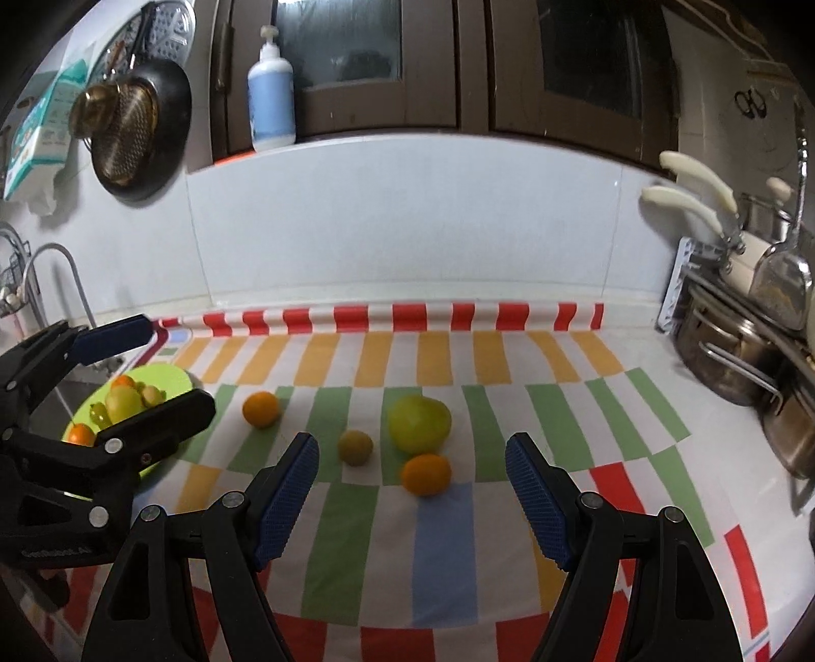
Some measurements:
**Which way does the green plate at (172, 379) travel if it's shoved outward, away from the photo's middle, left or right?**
Left

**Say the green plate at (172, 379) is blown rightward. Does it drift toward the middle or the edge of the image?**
The middle

